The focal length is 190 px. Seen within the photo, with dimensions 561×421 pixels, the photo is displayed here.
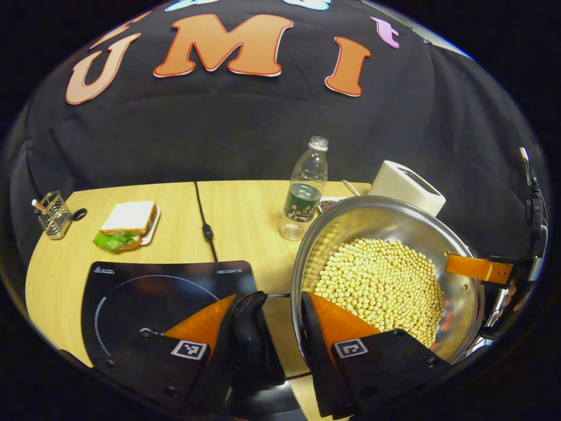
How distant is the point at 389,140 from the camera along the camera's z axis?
603 mm

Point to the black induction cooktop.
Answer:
(156, 292)

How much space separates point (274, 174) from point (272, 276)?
1.393 feet

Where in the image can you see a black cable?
[205,227]

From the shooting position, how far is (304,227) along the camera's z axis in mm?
298

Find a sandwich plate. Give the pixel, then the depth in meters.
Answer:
[127, 225], 0.236 meters

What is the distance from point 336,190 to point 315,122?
0.808ft

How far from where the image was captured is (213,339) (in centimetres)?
6.6

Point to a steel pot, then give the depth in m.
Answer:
(381, 222), 0.186 m

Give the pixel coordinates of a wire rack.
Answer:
(52, 216)

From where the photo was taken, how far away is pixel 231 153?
0.508 m

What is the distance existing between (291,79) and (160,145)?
1.370ft

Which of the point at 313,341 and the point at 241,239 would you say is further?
the point at 241,239

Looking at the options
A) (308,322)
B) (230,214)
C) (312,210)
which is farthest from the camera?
(230,214)

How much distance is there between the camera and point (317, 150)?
8.79 inches

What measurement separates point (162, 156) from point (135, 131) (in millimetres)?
126

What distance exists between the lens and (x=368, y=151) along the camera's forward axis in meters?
0.625

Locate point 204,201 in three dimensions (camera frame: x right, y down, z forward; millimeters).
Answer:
(-161, -22, 371)

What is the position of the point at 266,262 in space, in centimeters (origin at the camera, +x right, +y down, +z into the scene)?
(-2.1, 9.1, 27.6)

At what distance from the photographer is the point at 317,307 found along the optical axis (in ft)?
0.326

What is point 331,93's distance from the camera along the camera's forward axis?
17.55 inches

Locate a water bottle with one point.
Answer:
(305, 193)

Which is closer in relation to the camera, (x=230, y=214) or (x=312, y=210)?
(x=312, y=210)
